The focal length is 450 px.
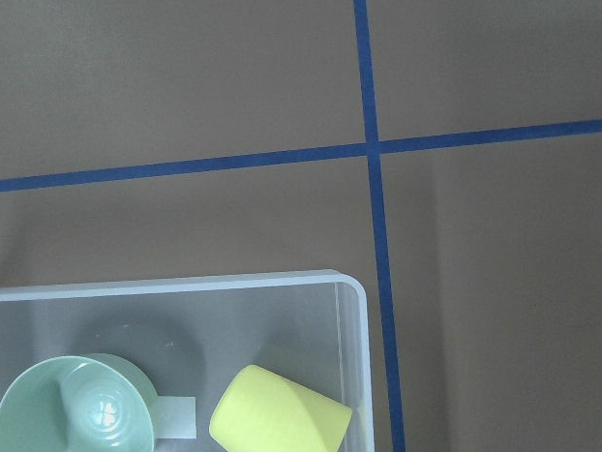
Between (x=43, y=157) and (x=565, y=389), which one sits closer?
(x=565, y=389)

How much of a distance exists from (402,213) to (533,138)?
11.2cm

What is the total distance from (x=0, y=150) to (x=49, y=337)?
0.158m

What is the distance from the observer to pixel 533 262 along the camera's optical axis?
13.37 inches

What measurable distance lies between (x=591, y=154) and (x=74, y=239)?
0.407 meters

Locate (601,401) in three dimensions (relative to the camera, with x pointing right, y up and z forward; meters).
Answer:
(0.229, -0.133, 0.338)

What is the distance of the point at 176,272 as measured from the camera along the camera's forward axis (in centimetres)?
35.9

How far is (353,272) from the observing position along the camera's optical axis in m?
0.349

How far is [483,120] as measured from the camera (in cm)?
34.0

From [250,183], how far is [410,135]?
0.129 m

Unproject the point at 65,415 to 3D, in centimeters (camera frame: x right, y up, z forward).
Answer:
(-19.1, -15.4, 36.4)

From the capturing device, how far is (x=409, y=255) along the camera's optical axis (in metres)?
0.346

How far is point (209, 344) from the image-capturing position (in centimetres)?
35.8

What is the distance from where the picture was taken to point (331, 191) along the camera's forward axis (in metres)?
0.349

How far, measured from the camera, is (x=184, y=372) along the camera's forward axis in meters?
0.360

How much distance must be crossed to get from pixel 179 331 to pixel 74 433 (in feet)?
0.401

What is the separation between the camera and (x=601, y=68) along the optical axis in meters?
0.333

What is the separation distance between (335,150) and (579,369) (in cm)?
25.0

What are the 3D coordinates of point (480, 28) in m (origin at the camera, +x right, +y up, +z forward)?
(0.135, 0.149, 0.338)
